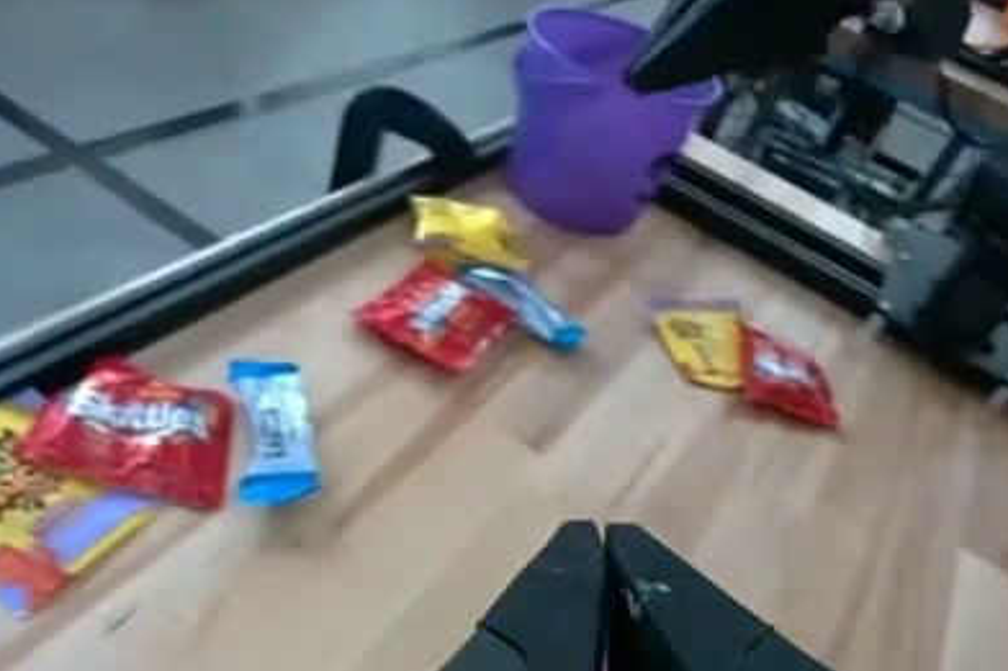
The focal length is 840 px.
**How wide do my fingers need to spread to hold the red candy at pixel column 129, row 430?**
roughly 0.073 metres

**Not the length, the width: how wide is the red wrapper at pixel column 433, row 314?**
roughly 0.066 metres

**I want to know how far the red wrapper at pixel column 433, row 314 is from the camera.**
roughly 0.476 metres

